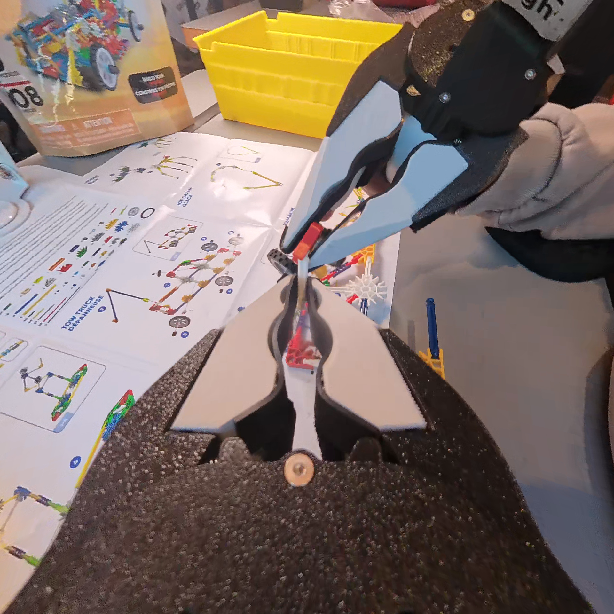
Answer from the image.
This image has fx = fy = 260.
Find the depth of the instruction sheet at column 133, row 265. Measure in m.
Approximately 0.269 m
what depth is the glossy yellow plastic bin at column 275, row 90 at
Measure in m.
Approximately 0.384 m
For the spot at pixel column 325, row 107 and the white rod at column 301, row 271, how much farther from the camera is the first in m?
Approximately 0.236 m
Taking depth into account, what's the distance between the white rod at column 301, row 271 and the instruction sheet at column 133, row 265 in m?
Approximately 0.222 m
Find the distance between the spot at pixel column 277, row 218 and the camera. Measure in m.
Approximately 0.313 m
which of the spot at pixel column 370, row 214 and the spot at pixel column 538, row 372 does the camera see from farther away
The spot at pixel column 538, row 372
How far is the spot at pixel column 181, row 540 from me, looking through this camera in m?
Approximately 0.043 m
Check which of the spot at pixel column 477, row 385 and the spot at pixel column 127, row 15 is farther from the camera.
The spot at pixel column 127, row 15
